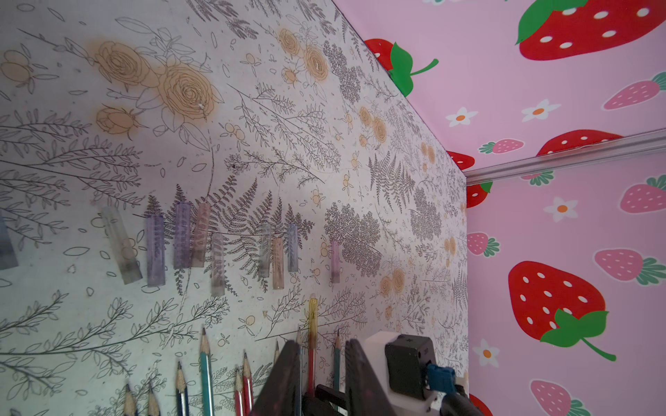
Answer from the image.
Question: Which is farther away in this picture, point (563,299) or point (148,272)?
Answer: Point (563,299).

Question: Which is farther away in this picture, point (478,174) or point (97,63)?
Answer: Point (478,174).

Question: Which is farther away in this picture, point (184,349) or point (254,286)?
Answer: Point (254,286).

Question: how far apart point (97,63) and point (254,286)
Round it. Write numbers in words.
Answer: Nineteen centimetres.

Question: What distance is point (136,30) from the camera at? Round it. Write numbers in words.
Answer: Seventeen centimetres.

